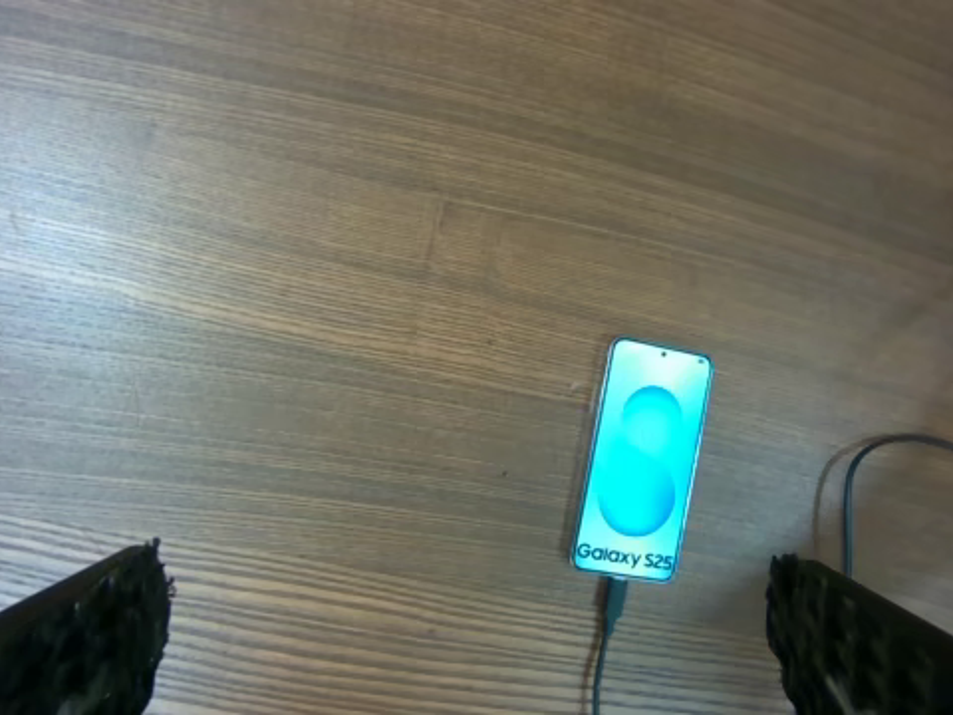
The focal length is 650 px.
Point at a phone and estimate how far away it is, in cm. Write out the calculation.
Pixel: (654, 390)
Edge pixels: (622, 577), (662, 346)
Size in pixels = sqrt((662 - 622)**2 + (577 - 346)**2) = 234 px
Real size ~ 14.5 cm
Distance from the camera = focal length * real size / size in pixels = 650 * 14.5 / 234 = 40.3 cm
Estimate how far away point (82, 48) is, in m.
0.345
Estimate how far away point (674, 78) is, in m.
0.415
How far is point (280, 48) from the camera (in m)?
0.366
